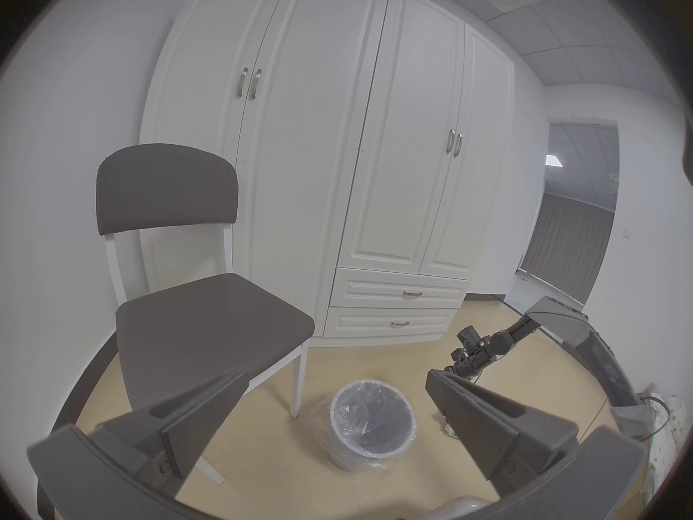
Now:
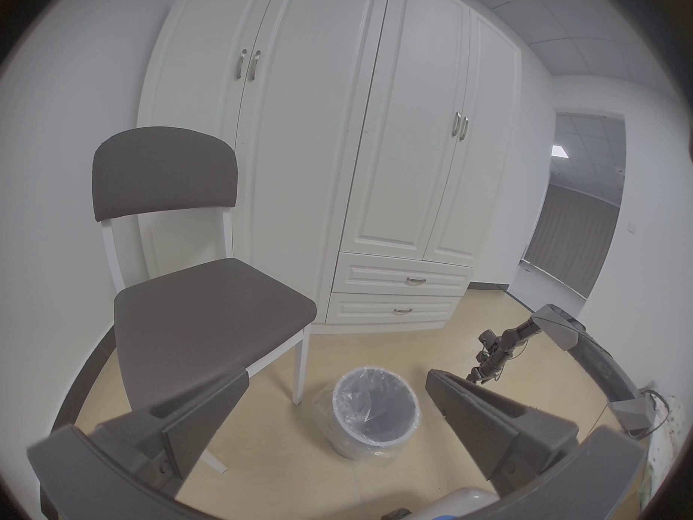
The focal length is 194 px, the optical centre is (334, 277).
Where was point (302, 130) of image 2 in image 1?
[301, 149]
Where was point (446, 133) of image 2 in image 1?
[440, 150]
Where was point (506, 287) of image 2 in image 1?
[503, 297]
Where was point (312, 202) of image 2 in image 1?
[310, 219]
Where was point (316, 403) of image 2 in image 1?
[314, 416]
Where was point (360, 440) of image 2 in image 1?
[357, 452]
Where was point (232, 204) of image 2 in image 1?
[232, 221]
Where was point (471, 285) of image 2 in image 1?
[467, 296]
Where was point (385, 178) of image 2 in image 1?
[381, 195]
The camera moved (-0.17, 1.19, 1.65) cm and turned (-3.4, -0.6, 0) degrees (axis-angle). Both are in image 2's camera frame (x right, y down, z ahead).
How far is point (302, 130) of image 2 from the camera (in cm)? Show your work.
Match in image 1: (301, 149)
Lens distortion: too large to triangulate
Estimated depth ≈ 52.2 cm
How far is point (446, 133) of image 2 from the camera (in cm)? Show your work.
Match in image 1: (440, 150)
Lens distortion: too large to triangulate
Estimated depth ≈ 58.6 cm
